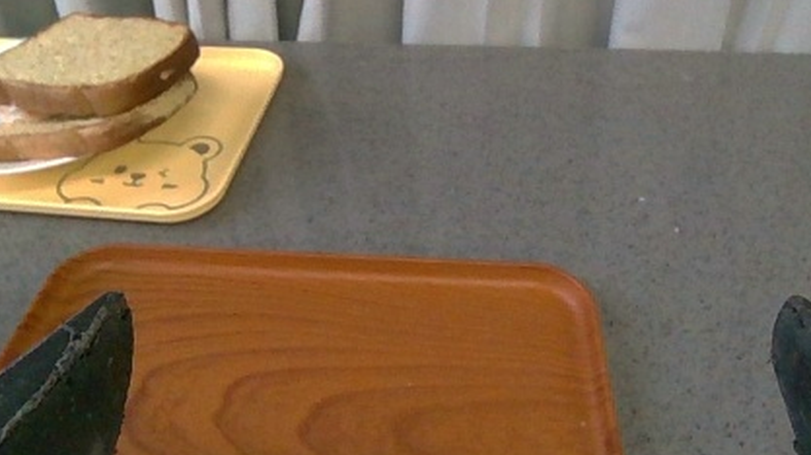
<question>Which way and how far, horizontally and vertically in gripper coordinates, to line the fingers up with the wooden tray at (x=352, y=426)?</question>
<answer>Left: 2.6 centimetres, down: 23.1 centimetres.</answer>
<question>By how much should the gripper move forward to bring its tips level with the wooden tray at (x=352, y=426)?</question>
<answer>~17.5 centimetres.</answer>
